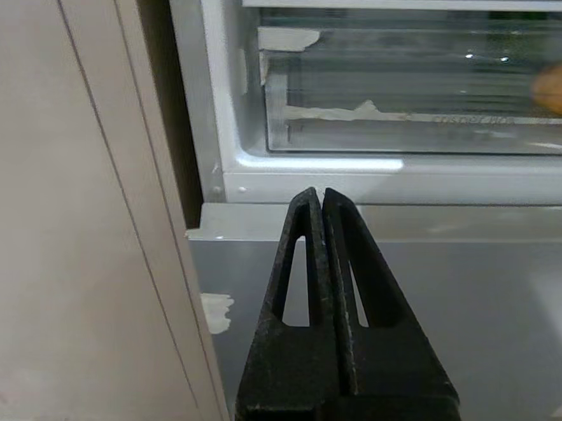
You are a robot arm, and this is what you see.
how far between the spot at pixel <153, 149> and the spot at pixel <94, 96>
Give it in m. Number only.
0.079
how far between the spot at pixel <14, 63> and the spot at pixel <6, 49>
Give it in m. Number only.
0.014
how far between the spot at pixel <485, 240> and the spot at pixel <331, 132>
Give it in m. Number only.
0.190
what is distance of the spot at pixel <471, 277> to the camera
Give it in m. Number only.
0.451
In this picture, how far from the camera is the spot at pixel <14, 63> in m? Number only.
0.395
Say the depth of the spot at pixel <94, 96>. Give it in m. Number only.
0.418
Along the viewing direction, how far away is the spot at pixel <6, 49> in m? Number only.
0.385
